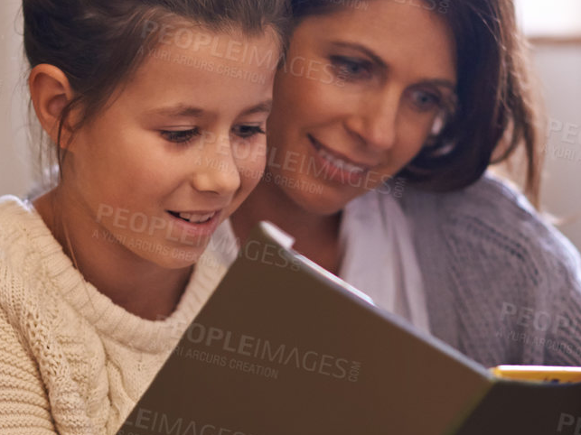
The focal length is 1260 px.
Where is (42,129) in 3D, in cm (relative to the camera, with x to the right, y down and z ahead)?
(-24, -8, 120)

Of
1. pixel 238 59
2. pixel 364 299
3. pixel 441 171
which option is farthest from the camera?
pixel 441 171

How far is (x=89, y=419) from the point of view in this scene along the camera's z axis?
105cm

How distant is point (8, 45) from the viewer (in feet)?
4.95

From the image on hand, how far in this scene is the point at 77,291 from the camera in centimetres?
108

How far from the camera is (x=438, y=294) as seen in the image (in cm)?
138

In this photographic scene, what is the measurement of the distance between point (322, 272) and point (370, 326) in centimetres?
5

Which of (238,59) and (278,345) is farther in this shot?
(238,59)

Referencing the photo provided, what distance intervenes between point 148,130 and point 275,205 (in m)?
0.34

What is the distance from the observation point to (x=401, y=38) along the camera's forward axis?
126 centimetres

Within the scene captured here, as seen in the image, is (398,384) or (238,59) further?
(238,59)

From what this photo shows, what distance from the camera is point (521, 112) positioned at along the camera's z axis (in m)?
1.41

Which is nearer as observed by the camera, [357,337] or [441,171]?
[357,337]

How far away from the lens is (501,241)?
53.4 inches

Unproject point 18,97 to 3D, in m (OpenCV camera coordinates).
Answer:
(-0.33, -0.15, 1.51)

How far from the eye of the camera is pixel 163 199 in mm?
1063

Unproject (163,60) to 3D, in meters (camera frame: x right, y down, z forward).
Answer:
(-0.11, -0.13, 1.06)

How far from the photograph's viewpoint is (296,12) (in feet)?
4.19

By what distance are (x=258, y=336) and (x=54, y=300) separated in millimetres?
336

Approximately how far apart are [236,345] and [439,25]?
61 centimetres

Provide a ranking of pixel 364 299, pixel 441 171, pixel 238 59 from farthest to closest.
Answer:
pixel 441 171
pixel 238 59
pixel 364 299

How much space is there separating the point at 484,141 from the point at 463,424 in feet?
1.99

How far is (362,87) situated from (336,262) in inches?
8.6
